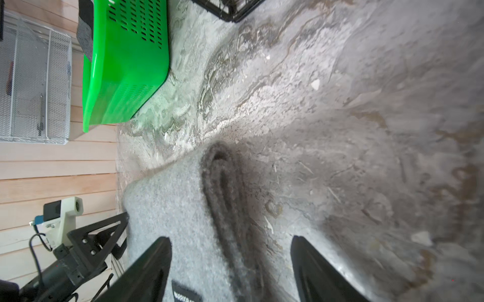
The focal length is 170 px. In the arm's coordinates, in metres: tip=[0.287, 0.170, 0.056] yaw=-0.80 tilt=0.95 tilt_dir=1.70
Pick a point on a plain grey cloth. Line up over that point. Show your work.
Plain grey cloth: at (185, 204)
Going straight down, the gripper lands at: (280, 224)
Error right in the image ≈ -0.062 m
Error up in the image ≈ 0.009 m
Image right, in the arm's axes = (cos(yaw), sin(yaw)) = (cos(-0.80), sin(-0.80)) = (0.697, -0.717)
Image up, in the arm's axes = (-sin(yaw), cos(yaw)) = (0.717, 0.697)
Move = error right * image right + error up * image up = -0.062 * (0.697, -0.717) + 0.009 * (0.717, 0.697) = (-0.037, 0.051) m
Target = tip + move = (0.287, 0.170) + (-0.037, 0.051) = (0.250, 0.221) m
Distance to move = sqrt((-0.037)^2 + 0.051^2) = 0.063 m
Lined up already (within 0.02 m)? 0.063 >= 0.02, so no
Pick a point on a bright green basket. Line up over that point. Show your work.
Bright green basket: at (126, 72)
Going straight down, the gripper lands at: (280, 224)
Error right in the image ≈ -0.200 m
Error up in the image ≈ 0.155 m
Image right, in the arm's axes = (cos(yaw), sin(yaw)) = (cos(-0.80), sin(-0.80)) = (0.697, -0.717)
Image up, in the arm's axes = (-sin(yaw), cos(yaw)) = (0.717, 0.697)
Move = error right * image right + error up * image up = -0.200 * (0.697, -0.717) + 0.155 * (0.717, 0.697) = (-0.028, 0.251) m
Target = tip + move = (0.287, 0.170) + (-0.028, 0.251) = (0.259, 0.421) m
Distance to move = sqrt((-0.028)^2 + 0.251^2) = 0.253 m
Lined up already (within 0.02 m)? 0.253 >= 0.02, so no
